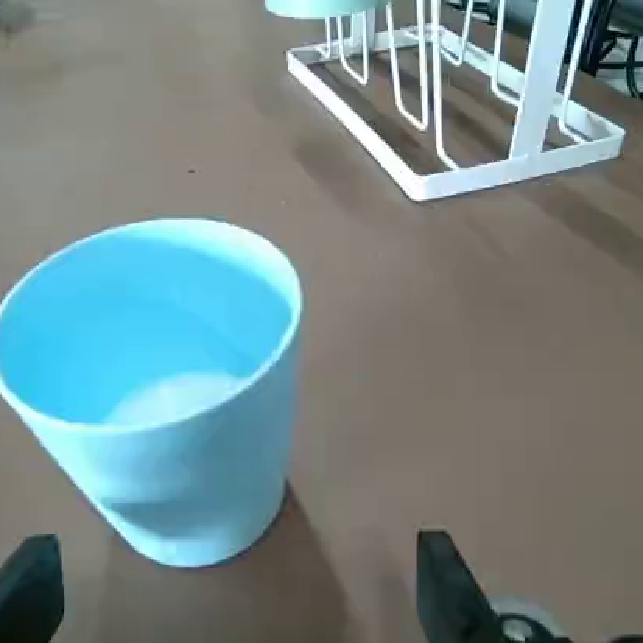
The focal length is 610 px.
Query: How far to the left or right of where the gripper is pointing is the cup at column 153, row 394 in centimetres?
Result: left 3.3
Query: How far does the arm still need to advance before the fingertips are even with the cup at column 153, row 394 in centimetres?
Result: 4.7
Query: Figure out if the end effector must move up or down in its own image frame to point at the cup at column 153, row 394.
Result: up
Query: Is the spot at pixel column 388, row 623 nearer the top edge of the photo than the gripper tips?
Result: no
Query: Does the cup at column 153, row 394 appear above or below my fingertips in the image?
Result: above
